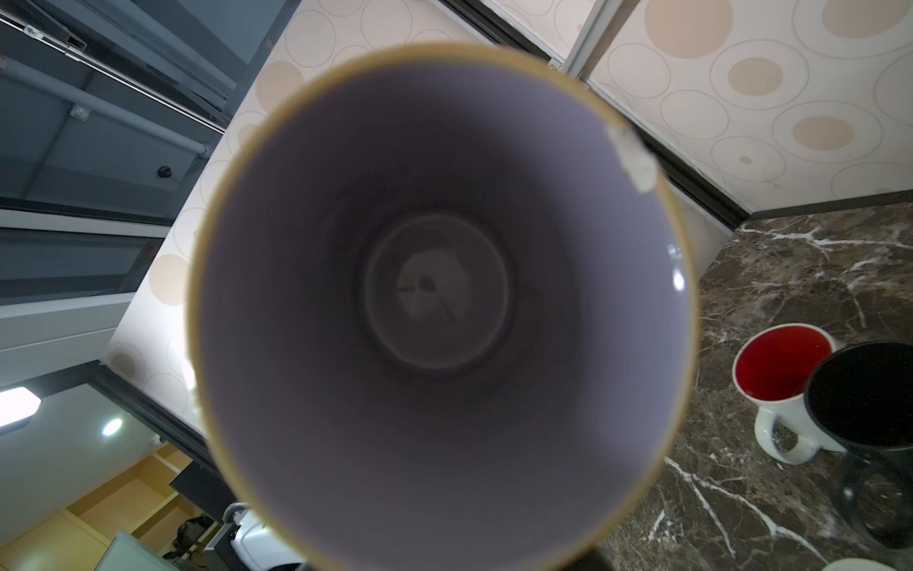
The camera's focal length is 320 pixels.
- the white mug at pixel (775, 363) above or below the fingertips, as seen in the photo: above
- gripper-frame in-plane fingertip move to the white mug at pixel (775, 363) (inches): 13.6 to the right, 5.4 down
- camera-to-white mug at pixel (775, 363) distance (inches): 13.4
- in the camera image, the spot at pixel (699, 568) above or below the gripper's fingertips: below
